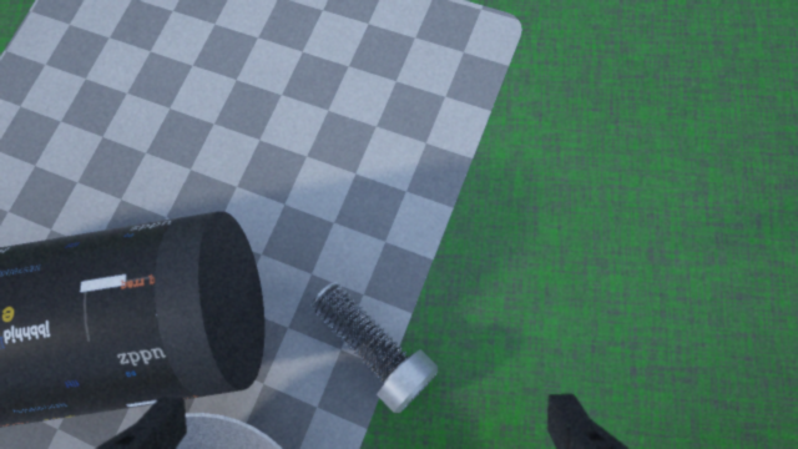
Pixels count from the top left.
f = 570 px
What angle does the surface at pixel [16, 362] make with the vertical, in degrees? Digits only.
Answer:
63
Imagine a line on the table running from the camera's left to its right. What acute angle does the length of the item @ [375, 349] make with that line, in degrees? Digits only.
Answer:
45
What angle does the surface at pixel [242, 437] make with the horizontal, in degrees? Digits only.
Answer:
58
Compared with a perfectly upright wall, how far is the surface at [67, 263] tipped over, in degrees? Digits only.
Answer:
64
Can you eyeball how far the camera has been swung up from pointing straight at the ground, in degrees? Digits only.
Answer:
17
